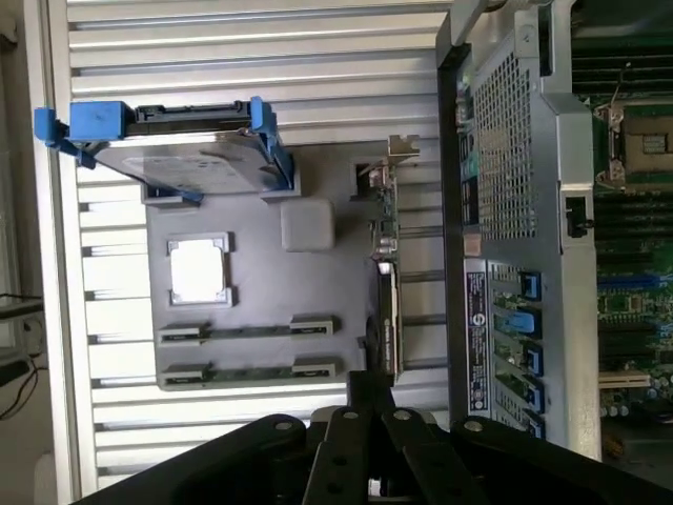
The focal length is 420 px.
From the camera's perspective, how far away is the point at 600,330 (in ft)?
1.15

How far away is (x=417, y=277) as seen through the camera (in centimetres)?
37.0

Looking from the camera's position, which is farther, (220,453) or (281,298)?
(281,298)

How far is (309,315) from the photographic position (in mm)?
361

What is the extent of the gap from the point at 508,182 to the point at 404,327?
0.536 feet

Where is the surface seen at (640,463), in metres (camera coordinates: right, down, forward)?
(0.219, 0.148, 0.294)

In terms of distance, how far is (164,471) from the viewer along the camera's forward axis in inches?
3.18

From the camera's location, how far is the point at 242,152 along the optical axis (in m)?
0.24

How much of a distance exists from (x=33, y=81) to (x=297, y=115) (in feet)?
0.78

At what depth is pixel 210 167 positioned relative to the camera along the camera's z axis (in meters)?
0.27

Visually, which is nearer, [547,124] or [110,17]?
[547,124]

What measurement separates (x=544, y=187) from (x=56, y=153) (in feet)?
1.33

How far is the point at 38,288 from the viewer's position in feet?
3.96

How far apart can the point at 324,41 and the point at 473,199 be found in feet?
0.64

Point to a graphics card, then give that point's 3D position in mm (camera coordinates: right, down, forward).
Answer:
(385, 316), at (35, 41, 289)

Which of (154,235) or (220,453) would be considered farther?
(154,235)

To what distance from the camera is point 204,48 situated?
1.216ft

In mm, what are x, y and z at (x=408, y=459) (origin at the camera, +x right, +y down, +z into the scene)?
(15, 42, 85)
